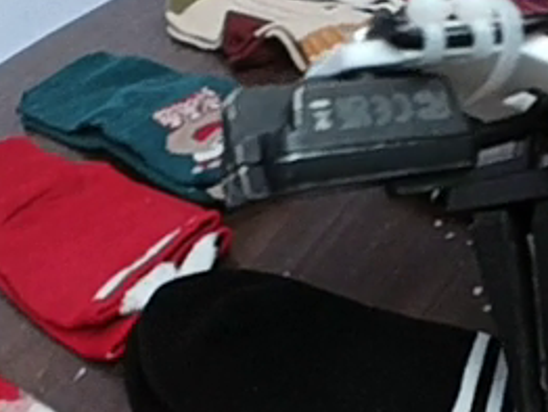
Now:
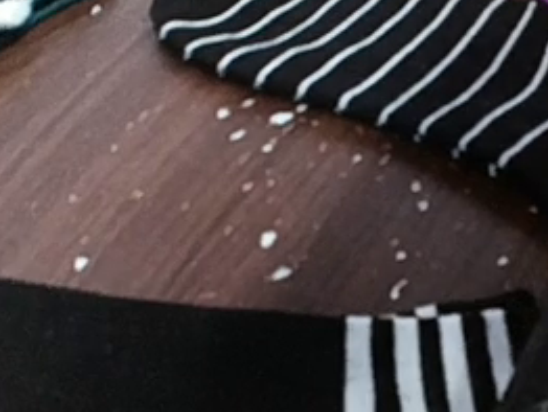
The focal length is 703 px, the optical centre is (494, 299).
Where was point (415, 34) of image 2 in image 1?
out of view
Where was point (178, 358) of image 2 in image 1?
[436, 348]
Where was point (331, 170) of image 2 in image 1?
hidden
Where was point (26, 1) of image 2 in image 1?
hidden
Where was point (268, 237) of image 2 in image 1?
[477, 290]
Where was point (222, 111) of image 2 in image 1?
[437, 222]
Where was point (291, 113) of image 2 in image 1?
hidden
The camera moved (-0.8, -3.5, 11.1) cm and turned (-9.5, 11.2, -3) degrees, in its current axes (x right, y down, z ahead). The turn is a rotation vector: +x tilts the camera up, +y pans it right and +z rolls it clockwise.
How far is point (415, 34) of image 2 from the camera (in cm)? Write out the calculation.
Match in image 1: out of view, so can't triangulate
Estimated depth ≈ 18.7 cm
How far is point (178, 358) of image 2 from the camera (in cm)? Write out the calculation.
Match in image 1: (436, 348)
Lens distortion: too large to triangulate
Estimated depth ≈ 11.8 cm
